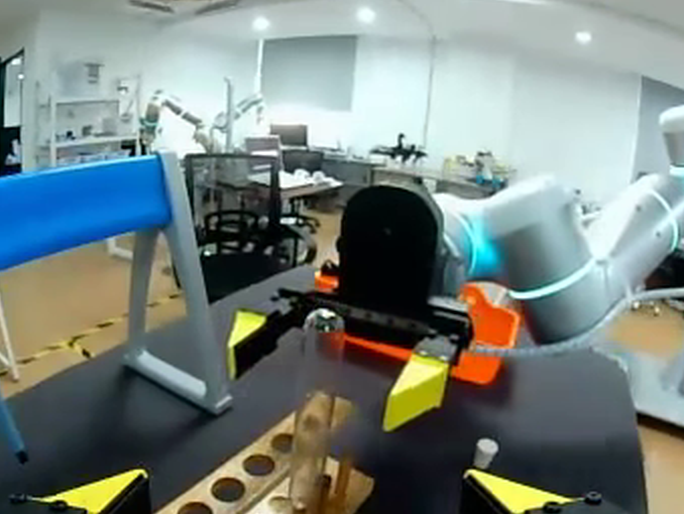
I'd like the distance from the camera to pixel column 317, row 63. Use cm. 575 cm
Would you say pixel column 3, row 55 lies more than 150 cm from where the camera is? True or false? True
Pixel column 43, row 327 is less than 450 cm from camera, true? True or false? True
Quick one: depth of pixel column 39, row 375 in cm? 156 cm
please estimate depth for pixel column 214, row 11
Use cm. 414 cm
